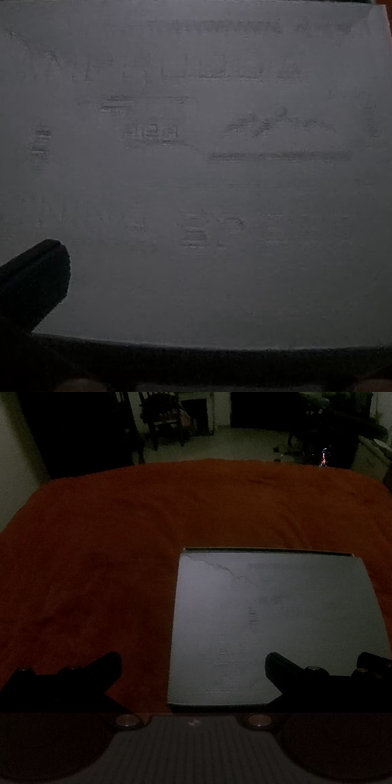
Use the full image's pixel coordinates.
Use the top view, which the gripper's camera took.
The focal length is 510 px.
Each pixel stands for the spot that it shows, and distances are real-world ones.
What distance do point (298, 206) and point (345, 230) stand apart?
0.020m

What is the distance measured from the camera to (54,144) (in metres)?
0.203

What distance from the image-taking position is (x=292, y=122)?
0.675ft

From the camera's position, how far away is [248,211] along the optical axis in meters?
0.190

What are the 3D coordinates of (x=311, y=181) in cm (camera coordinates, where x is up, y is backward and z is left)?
(0.5, -19.5, -4.5)

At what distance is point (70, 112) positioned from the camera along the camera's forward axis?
0.686 ft

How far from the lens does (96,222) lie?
0.189 meters

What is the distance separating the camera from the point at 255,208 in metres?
0.191

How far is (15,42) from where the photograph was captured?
0.225 metres

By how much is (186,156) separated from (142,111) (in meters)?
0.028

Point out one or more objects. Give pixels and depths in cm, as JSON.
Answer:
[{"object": "grey box", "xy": [164, 158], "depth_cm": 20.0}]

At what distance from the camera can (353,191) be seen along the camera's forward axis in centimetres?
19.2

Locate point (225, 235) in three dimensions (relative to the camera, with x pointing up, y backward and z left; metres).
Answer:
(-0.015, -0.187, -0.011)

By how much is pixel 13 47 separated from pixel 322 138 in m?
0.148
